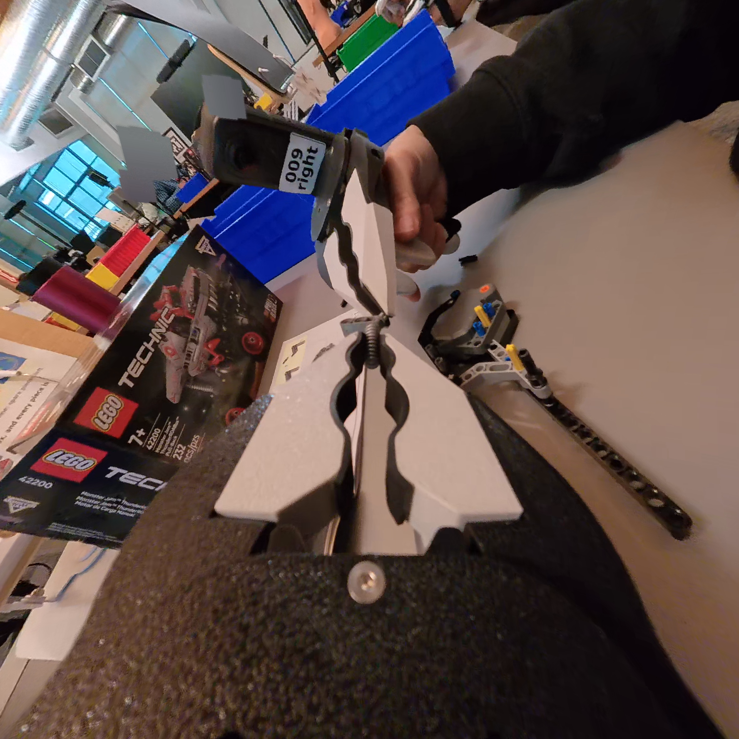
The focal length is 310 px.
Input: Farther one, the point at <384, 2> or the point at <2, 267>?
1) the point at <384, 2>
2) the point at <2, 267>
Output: 2
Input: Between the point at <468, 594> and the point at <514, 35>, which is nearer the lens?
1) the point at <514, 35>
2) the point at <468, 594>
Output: 2
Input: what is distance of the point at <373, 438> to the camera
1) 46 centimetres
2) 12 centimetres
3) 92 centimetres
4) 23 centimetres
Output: 4
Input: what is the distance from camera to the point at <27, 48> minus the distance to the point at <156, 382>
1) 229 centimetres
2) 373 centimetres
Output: 2
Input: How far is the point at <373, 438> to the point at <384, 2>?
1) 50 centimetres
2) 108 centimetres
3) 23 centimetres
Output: 2
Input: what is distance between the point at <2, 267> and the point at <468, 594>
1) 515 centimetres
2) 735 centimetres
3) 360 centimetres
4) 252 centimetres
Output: 2
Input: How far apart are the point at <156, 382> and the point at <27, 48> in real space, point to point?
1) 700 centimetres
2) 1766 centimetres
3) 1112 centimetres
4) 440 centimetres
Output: 1
